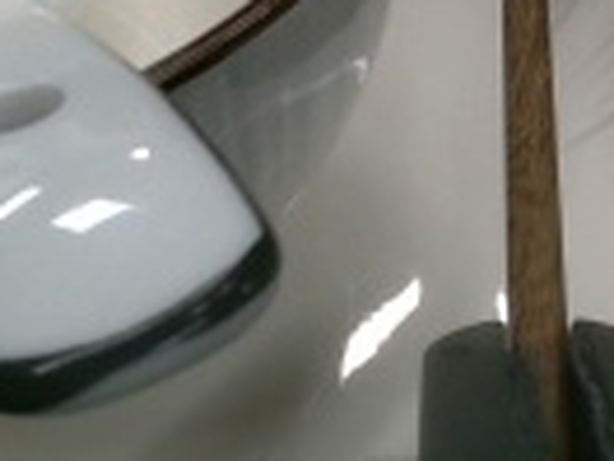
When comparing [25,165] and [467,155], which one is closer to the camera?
[25,165]

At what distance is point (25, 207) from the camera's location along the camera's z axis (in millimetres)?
58

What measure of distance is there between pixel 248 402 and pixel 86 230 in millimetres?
87

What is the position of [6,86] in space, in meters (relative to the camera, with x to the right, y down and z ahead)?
(-0.019, -0.009, 0.068)

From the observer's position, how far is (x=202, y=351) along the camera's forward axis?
53mm

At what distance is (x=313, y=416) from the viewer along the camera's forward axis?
0.456ft

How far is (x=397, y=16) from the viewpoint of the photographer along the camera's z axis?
0.575 ft

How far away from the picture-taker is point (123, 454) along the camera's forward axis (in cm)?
13.6

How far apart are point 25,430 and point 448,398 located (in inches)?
2.76

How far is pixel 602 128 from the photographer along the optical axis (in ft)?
0.513

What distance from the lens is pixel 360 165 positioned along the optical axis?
0.530 ft

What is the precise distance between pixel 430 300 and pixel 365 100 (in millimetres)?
38

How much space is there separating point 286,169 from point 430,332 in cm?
5.1

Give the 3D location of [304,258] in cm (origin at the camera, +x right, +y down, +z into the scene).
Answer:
(0.0, 0.4, 15.3)

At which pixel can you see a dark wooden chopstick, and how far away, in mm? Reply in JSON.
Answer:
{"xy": [532, 137], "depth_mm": 115}

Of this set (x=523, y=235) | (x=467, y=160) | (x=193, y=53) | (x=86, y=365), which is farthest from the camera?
(x=467, y=160)

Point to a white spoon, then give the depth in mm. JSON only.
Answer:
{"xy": [16, 183], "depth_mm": 60}

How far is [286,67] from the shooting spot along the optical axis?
9.1 centimetres
